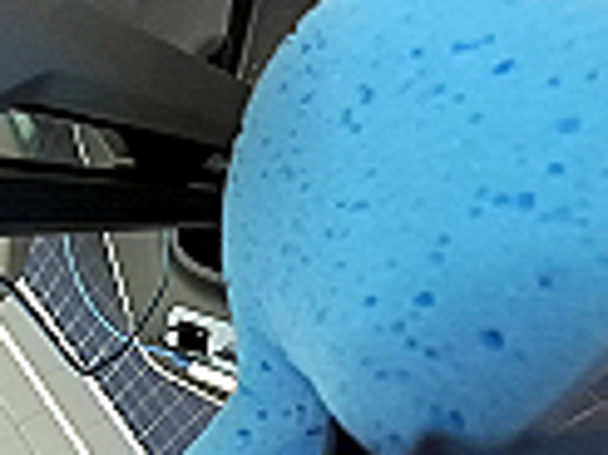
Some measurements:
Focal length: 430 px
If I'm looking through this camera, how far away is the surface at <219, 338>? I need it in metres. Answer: 0.442 metres
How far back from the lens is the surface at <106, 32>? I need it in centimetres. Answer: 14.1 centimetres
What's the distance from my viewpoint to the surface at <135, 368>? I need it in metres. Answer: 0.930 metres
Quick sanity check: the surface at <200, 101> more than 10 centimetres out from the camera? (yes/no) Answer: Yes
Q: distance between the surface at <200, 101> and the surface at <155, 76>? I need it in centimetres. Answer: 2.4 centimetres
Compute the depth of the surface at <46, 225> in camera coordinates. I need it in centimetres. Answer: 14.6 centimetres
